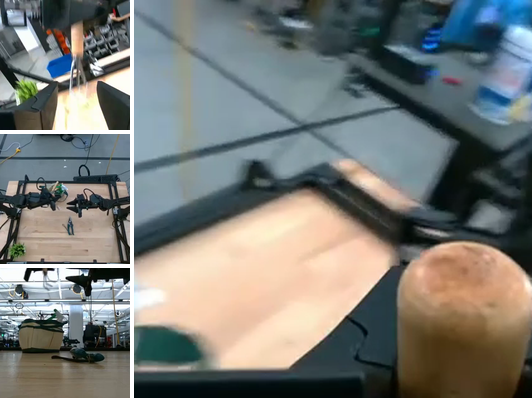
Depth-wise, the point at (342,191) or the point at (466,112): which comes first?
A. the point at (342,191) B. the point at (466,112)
A.
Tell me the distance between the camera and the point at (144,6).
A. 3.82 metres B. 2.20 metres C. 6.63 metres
A.
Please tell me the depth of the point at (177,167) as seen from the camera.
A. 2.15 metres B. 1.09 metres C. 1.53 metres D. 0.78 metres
A.
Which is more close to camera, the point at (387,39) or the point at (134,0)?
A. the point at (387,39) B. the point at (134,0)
A.
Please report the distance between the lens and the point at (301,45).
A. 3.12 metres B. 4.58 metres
B.
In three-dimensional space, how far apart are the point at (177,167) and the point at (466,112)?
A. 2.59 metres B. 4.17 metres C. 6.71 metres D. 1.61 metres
D.
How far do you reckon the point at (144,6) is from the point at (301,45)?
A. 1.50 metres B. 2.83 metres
A.
